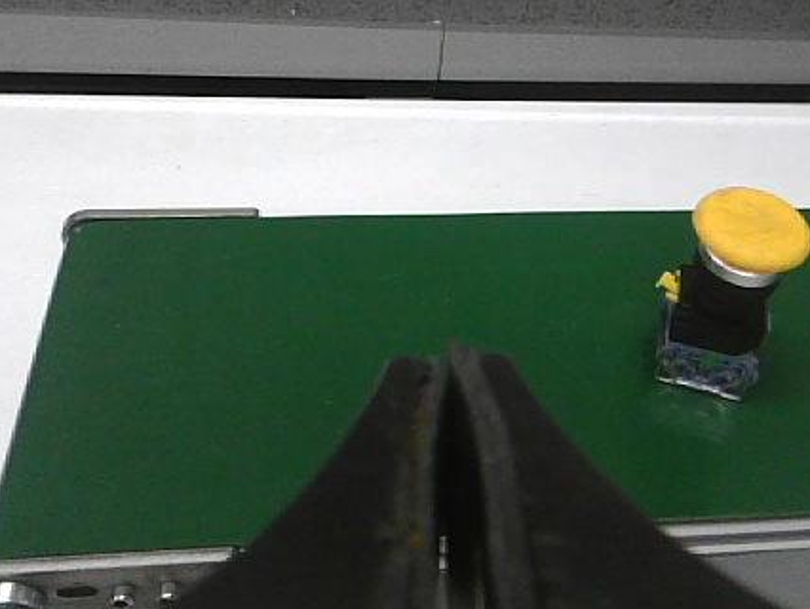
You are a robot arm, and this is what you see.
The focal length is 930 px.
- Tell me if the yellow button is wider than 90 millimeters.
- no
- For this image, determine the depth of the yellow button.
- 314 millimeters
